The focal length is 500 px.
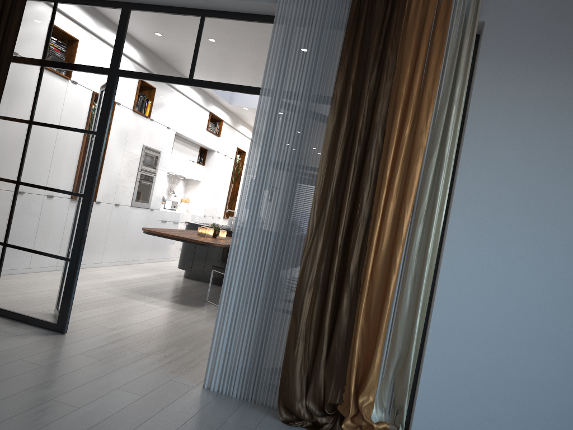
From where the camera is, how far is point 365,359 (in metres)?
3.08

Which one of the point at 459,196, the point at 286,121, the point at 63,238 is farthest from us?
the point at 63,238

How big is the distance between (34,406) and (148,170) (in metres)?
5.88

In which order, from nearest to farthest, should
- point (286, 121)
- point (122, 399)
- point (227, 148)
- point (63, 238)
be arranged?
point (122, 399) < point (286, 121) < point (63, 238) < point (227, 148)

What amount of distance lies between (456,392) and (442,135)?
1.59 metres

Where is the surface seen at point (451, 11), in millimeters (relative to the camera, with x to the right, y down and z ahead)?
(1050, -1213, 3159)

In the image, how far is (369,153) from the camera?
10.3 feet

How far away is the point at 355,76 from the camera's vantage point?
126 inches

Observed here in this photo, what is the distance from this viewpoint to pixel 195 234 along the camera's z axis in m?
6.66

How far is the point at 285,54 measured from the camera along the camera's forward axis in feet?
11.2

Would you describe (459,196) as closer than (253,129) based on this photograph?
Yes

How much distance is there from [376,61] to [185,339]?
2877 millimetres

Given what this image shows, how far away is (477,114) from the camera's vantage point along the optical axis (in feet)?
10.3

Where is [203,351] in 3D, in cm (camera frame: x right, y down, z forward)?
(-70, 126, 416)

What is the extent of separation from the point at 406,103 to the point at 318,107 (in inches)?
22.7

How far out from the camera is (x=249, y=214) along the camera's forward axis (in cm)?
339

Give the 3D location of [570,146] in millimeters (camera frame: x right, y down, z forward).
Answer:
(1717, -336, 3000)

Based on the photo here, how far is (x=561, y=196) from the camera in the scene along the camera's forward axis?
2.99 m

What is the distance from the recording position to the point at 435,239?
10.1ft

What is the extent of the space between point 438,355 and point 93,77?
3.33 metres

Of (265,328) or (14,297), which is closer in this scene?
(265,328)

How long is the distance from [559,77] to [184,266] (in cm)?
600

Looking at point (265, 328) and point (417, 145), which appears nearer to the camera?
point (417, 145)
